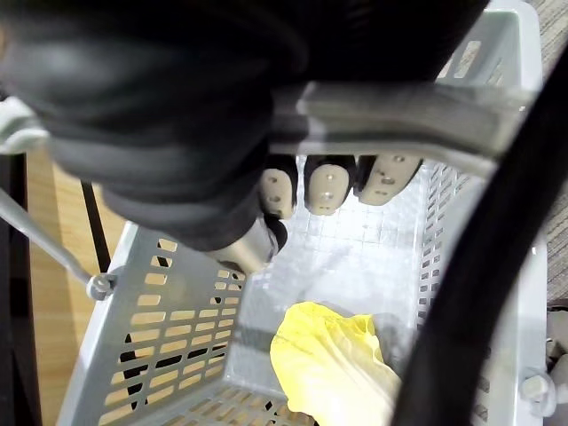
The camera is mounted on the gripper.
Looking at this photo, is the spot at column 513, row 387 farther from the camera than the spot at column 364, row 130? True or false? true
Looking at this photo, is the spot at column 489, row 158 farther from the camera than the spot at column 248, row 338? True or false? false
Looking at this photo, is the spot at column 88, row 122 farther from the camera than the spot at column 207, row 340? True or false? false
